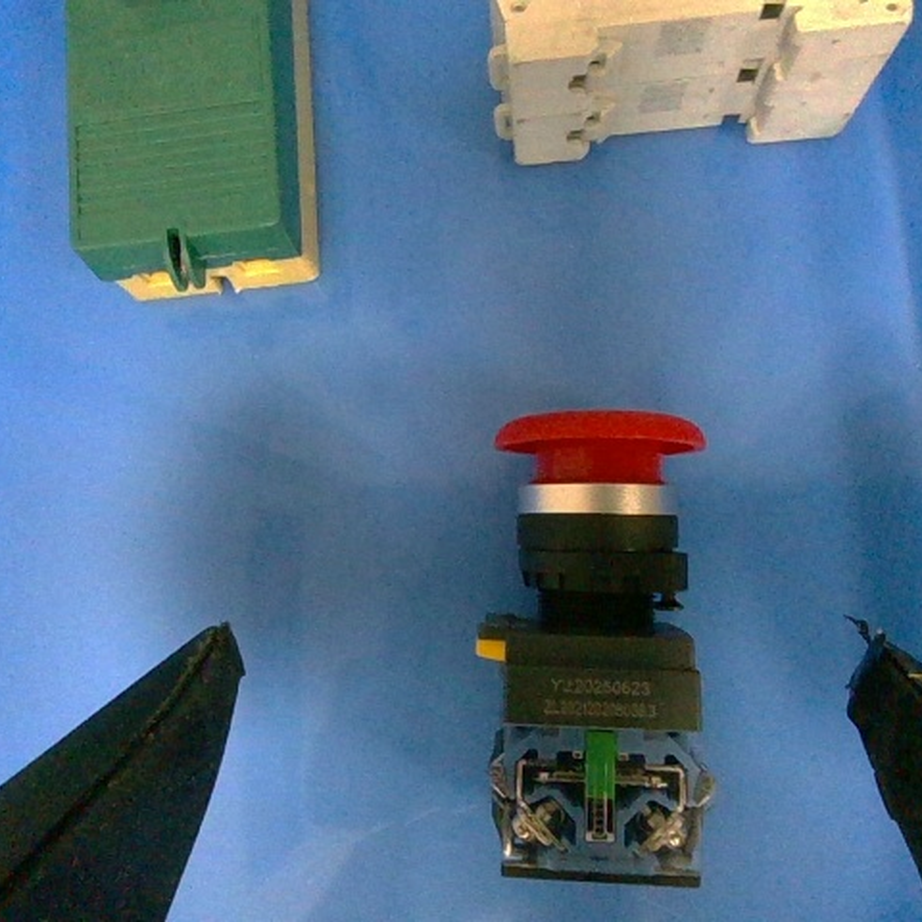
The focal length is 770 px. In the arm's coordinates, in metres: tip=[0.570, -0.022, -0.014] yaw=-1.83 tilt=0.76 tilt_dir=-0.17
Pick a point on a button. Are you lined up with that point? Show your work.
Button: at (592, 671)
Spot straight below the gripper: (532, 638)
Offset right in the picture ≈ 0.010 m
Offset up in the picture ≈ -0.005 m
Picture right, in the arm's axes = (cos(yaw), sin(yaw)) = (cos(-1.83), sin(-1.83)) = (-0.256, -0.967)
Picture up, in the arm's axes = (-sin(yaw), cos(yaw)) = (0.967, -0.256)
Move = offset right × picture right + offset up × picture up = 0.010 × (-0.256, -0.967) + (-0.005) × (0.967, -0.256) = (-0.007, -0.008) m
Goal = tip + move = (0.570, -0.022) + (-0.007, -0.008) = (0.563, -0.030) m
Distance to move = √((-0.007)² + (-0.008)²) = 0.011 m
Lined up (within 0.02 m)? 0.011 < 0.02, so yes
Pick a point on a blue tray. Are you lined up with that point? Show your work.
Blue tray: at (10, 483)
Spot straight below the gripper: (532, 638)
Offset right in the picture ≈ -0.119 m
Offset up in the picture ≈ 0.034 m
Picture right, in the arm's axes = (cos(yaw), sin(yaw)) = (cos(-1.83), sin(-1.83)) = (-0.256, -0.967)
Picture up, in the arm's axes = (-sin(yaw), cos(yaw)) = (0.967, -0.256)
Move = offset right × picture right + offset up × picture up = -0.119 × (-0.256, -0.967) + 0.034 × (0.967, -0.256) = (0.063, 0.106) m
Goal = tip + move = (0.570, -0.022) + (0.063, 0.106) = (0.633, 0.084) m
Distance to move = √(0.063² + 0.106²) = 0.123 m
Lined up (within 0.02 m)? 0.123 ≥ 0.02, so no
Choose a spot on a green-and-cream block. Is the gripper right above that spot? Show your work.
Green-and-cream block: at (191, 143)
Spot straight below the gripper: (532, 638)
Offset right in the picture ≈ -0.068 m
Offset up in the picture ≈ 0.096 m
Picture right, in the arm's axes = (cos(yaw), sin(yaw)) = (cos(-1.83), sin(-1.83)) = (-0.256, -0.967)
Picture up, in the arm's axes = (-sin(yaw), cos(yaw)) = (0.967, -0.256)
Move = offset right × picture right + offset up × picture up = -0.068 × (-0.256, -0.967) + 0.096 × (0.967, -0.256) = (0.110, 0.041) m
Goal = tip + move = (0.570, -0.022) + (0.110, 0.041) = (0.680, 0.019) m
Distance to move = √(0.110² + 0.041²) = 0.117 m
Lined up (within 0.02 m)? 0.117 ≥ 0.02, so no
